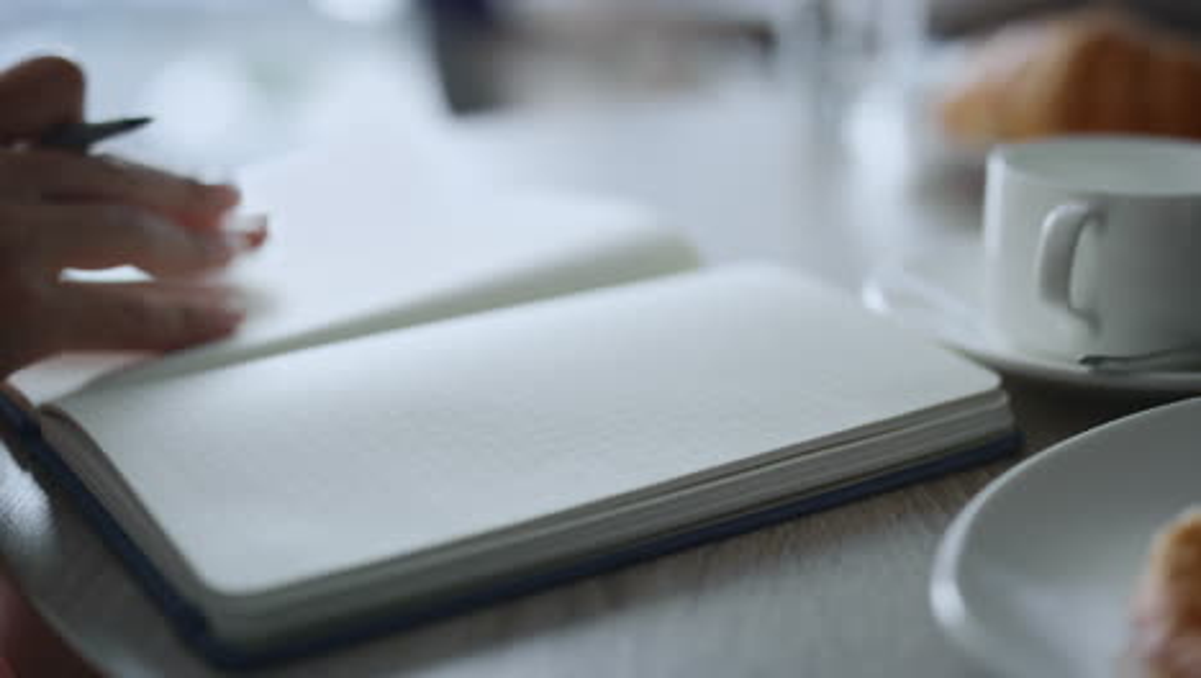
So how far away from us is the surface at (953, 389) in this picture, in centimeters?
I'd say 42.5 centimeters.
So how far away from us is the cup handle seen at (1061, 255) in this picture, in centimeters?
I'd say 44.3 centimeters.
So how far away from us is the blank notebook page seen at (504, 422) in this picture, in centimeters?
I'd say 41.5 centimeters.
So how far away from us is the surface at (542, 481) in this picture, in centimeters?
I'd say 39.0 centimeters.
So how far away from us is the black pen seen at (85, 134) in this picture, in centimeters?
I'd say 47.9 centimeters.
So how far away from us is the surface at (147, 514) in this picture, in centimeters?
I'd say 38.2 centimeters.
